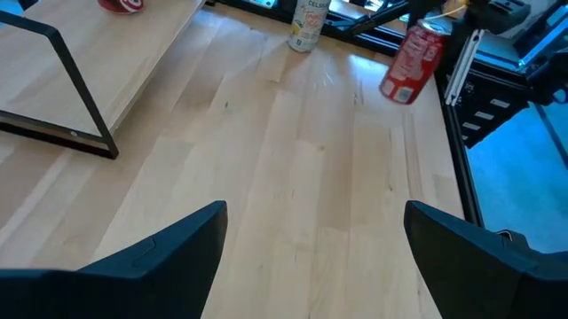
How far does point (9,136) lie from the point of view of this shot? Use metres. I'd estimate 0.345 m.
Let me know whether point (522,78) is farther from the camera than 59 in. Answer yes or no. No
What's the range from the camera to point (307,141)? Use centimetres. Around 44.6 cm.
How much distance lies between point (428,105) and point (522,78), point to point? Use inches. That's roughly 11.6 in.
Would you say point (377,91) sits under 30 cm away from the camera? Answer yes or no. No
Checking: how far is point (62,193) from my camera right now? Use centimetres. 32.3 cm from the camera.
